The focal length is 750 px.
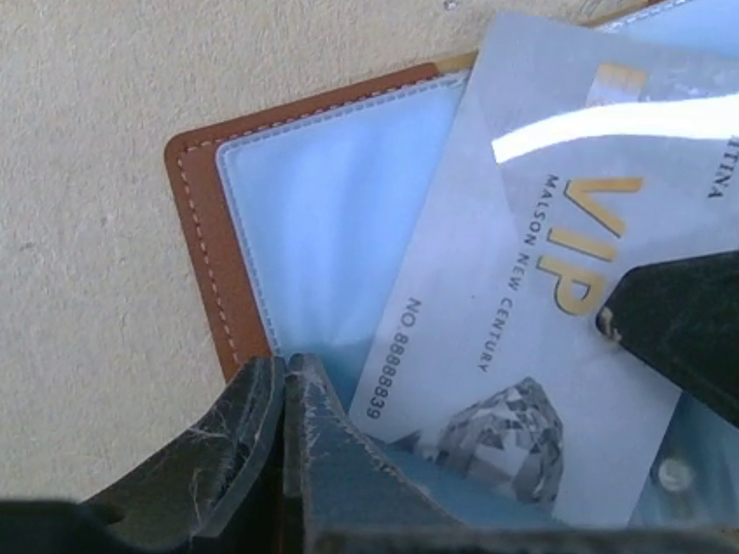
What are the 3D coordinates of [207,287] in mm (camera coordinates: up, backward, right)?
(-2, -154, -34)

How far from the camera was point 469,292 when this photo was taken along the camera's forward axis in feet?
0.48

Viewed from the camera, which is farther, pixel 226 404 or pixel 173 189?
pixel 173 189

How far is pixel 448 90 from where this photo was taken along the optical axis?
152mm

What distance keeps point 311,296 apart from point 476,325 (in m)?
0.03

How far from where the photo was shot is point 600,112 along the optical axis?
0.14 metres

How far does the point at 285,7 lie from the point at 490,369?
0.274 feet

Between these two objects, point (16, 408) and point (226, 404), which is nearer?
point (226, 404)

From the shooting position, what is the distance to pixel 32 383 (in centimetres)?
15.5

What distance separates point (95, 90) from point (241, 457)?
94 millimetres

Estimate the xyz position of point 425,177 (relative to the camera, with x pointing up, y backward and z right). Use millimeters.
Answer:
(20, -150, 11)

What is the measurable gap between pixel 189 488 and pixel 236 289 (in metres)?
0.08

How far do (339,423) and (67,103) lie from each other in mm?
93

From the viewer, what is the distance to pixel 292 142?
0.15 meters

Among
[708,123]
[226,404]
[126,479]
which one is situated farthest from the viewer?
[708,123]

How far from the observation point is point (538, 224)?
0.14 metres

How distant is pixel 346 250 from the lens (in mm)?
151

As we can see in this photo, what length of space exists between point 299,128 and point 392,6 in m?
0.03

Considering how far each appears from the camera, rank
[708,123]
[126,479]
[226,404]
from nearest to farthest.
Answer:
[126,479], [226,404], [708,123]

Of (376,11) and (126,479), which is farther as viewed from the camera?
(376,11)

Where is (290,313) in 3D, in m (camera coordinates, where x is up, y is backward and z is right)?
(-0.007, -0.152, -0.016)

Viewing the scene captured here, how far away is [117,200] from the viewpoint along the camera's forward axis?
15.2 cm

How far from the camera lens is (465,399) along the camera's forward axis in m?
0.15
